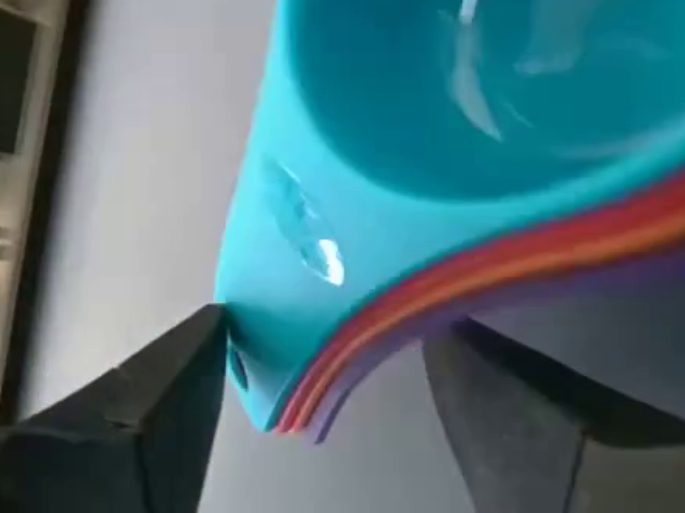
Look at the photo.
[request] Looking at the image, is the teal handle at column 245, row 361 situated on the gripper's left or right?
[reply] Left, no doubt.
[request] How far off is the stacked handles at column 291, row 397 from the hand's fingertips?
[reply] About 2 cm.
